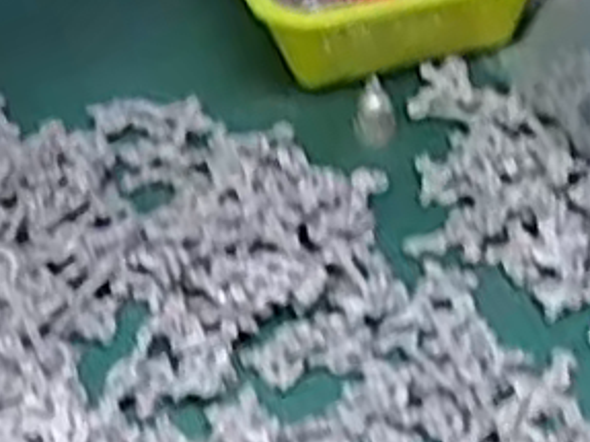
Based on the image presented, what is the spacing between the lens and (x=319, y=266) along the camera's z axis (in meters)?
0.592

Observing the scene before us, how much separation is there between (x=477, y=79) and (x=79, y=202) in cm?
25.7

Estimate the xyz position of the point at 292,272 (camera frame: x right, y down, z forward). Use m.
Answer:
(-0.001, 0.025, 0.592)

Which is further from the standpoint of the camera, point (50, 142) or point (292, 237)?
point (50, 142)

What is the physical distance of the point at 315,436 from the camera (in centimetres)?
53.1

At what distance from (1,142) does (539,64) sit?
0.321m

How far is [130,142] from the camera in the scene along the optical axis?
695 mm

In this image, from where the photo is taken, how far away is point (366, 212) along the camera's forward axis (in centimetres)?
63.3

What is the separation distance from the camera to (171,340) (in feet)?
1.885

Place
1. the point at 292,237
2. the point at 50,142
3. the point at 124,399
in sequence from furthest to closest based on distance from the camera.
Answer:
the point at 50,142
the point at 292,237
the point at 124,399

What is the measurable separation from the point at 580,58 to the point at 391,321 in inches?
8.85

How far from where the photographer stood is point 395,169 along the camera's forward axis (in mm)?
670

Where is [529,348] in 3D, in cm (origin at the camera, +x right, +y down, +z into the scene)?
(11.2, 6.1, 57.4)

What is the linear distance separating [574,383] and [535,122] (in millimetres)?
188

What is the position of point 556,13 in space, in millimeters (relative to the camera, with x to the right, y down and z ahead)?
(158, -126, 723)

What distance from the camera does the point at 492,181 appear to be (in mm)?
647

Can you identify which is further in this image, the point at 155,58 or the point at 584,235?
the point at 155,58

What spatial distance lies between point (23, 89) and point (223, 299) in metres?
0.263

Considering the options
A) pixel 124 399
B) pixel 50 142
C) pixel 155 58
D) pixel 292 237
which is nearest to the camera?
pixel 124 399

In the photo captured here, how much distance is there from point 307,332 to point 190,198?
0.110m

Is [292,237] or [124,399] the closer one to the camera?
[124,399]

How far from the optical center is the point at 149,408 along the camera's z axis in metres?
0.549

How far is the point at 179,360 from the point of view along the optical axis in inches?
22.31
